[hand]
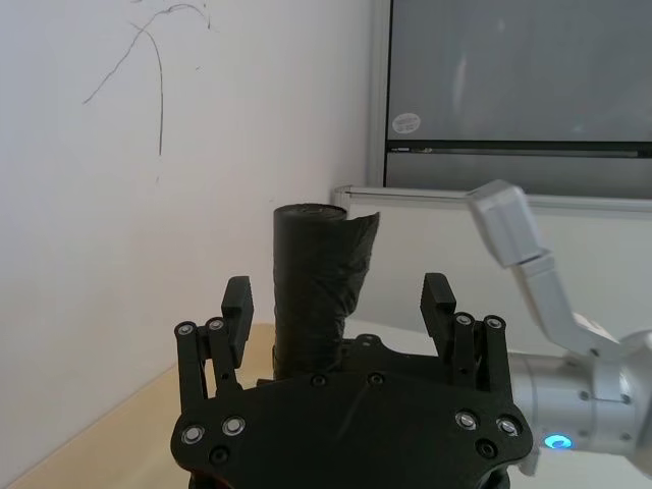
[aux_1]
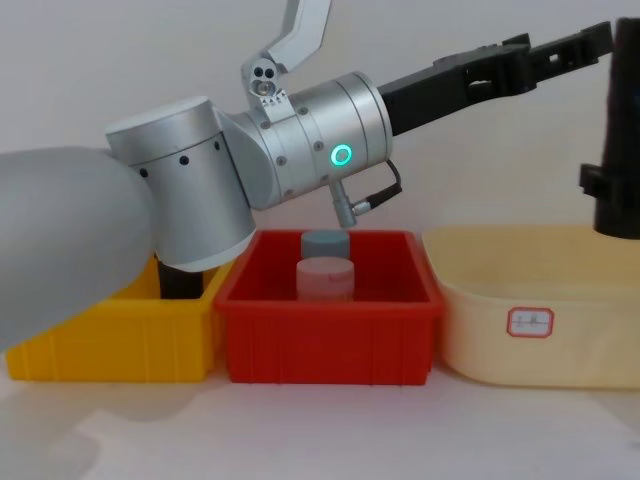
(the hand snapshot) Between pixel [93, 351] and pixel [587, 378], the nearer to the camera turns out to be pixel [587, 378].
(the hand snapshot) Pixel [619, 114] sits 33 inches from the camera.
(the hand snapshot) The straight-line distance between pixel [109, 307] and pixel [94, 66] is 8 inches.
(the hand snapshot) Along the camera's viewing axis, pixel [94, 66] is 12 inches out.
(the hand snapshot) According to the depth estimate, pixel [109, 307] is 14 inches from the camera.
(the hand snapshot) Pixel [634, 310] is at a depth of 28 inches.
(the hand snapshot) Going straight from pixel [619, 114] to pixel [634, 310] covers 17 inches.
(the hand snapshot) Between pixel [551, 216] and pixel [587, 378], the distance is 21 inches.
